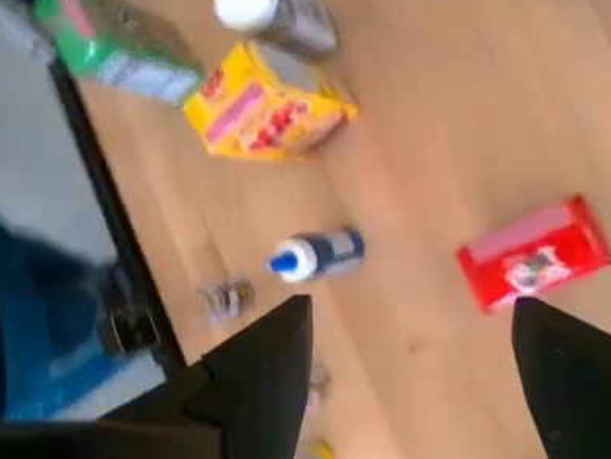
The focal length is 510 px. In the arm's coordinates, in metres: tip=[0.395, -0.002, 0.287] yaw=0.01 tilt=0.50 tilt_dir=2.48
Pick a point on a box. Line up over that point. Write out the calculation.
Box: at (269, 107)
Spot straight below the gripper: (519, 250)
Error right in the picture ≈ -0.164 m
Error up in the picture ≈ 0.088 m
Picture right, in the arm's axes = (cos(yaw), sin(yaw)) = (cos(0.01), sin(0.01)) = (1.000, 0.010)
Picture up, in the arm's axes = (-sin(yaw), cos(yaw)) = (-0.010, 1.000)
Move = error right × picture right + error up × picture up = -0.164 × (1.000, 0.010) + 0.088 × (-0.010, 1.000) = (-0.165, 0.086) m
New position = tip + move = (0.395, -0.002) + (-0.165, 0.086) = (0.230, 0.084) m
Length of the move = √((-0.165)² + 0.086²) = 0.186 m
Lined up before the move (within 0.02 m)? 0.186 ≥ 0.02, so no
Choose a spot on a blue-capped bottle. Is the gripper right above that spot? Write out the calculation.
Blue-capped bottle: at (321, 253)
Spot straight below the gripper: (519, 250)
Error right in the picture ≈ -0.144 m
Error up in the picture ≈ -0.012 m
Picture right, in the arm's axes = (cos(yaw), sin(yaw)) = (cos(0.01), sin(0.01)) = (1.000, 0.010)
Picture up, in the arm's axes = (-sin(yaw), cos(yaw)) = (-0.010, 1.000)
Move = error right × picture right + error up × picture up = -0.144 × (1.000, 0.010) + (-0.012) × (-0.010, 1.000) = (-0.144, -0.013) m
New position = tip + move = (0.395, -0.002) + (-0.144, -0.013) = (0.251, -0.015) m
Length of the move = √((-0.144)² + (-0.013)²) = 0.145 m
Lined up (within 0.02 m)? 0.145 ≥ 0.02, so no
